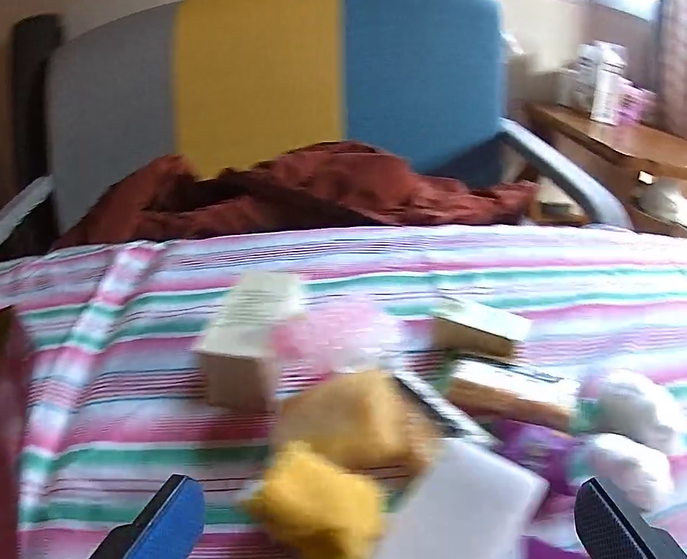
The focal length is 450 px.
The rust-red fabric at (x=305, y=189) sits 0.612m from the camera.
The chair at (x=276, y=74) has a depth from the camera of 0.918m.
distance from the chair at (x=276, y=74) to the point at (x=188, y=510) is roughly 0.979m
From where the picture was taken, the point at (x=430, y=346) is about 0.350m away.
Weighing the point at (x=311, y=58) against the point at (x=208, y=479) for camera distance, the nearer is the point at (x=208, y=479).
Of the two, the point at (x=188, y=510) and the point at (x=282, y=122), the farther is the point at (x=282, y=122).
